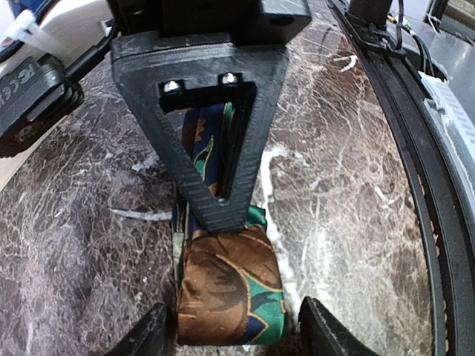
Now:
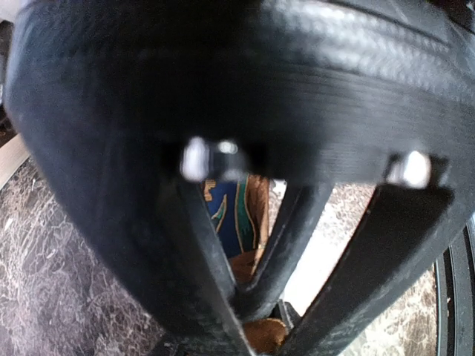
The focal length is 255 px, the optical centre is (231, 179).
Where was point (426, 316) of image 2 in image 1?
[412, 250]
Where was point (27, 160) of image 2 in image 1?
[38, 147]
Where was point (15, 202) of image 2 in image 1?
[28, 179]
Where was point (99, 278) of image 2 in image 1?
[98, 226]
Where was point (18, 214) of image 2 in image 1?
[31, 188]
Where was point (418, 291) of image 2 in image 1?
[399, 226]
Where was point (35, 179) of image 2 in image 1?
[45, 160]
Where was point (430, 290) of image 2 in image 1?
[413, 225]
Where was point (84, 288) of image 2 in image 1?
[85, 236]
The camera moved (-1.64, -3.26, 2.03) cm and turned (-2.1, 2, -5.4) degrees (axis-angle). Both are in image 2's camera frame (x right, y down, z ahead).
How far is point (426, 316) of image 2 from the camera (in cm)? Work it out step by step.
Match in image 1: (412, 250)
Lens distortion: too large to triangulate
Depth ≈ 10.0 cm
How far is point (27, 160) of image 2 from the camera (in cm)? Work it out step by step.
Match in image 1: (38, 147)
Lens distortion: too large to triangulate
Depth ≈ 13.2 cm
